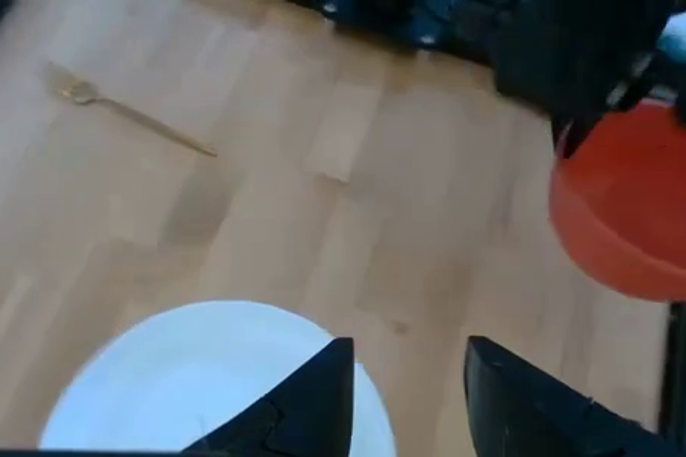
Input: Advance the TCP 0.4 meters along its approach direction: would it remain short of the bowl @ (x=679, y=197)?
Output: no
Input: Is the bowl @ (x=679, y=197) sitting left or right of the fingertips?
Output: right
